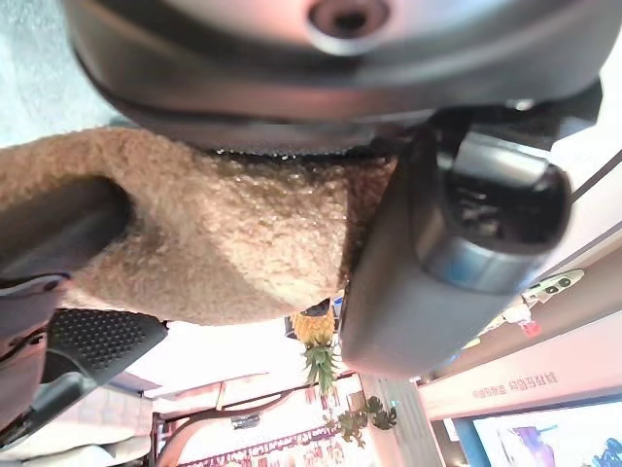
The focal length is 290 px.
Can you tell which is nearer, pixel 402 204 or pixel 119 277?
pixel 402 204

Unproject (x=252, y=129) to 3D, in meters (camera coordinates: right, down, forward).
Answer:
(-0.016, -0.025, 0.064)

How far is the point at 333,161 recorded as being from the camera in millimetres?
80

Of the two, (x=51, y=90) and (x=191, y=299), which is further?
(x=51, y=90)

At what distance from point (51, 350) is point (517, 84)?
236 millimetres

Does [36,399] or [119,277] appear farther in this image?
[36,399]

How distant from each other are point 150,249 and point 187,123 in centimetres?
4.8

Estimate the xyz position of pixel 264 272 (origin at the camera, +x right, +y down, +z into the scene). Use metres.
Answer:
(-0.019, 0.008, 0.090)

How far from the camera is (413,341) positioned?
0.08 m

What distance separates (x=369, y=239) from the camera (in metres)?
0.08

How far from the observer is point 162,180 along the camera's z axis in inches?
3.27

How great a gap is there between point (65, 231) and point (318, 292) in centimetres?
7.6

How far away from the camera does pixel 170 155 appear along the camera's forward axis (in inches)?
3.19

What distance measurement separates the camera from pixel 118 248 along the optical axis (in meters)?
0.10

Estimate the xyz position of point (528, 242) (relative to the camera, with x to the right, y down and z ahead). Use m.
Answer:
(0.037, -0.001, 0.055)

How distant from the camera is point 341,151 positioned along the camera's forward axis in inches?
2.89

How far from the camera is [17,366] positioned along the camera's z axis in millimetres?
91

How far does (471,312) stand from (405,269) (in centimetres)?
1.8

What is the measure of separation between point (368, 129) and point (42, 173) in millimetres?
105

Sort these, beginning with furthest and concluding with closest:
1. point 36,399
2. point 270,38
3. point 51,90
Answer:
point 51,90 > point 36,399 > point 270,38

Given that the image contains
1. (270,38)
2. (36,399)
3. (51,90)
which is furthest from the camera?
(51,90)

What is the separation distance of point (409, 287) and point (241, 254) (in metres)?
0.05

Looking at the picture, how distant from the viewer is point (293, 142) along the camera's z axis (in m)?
0.07
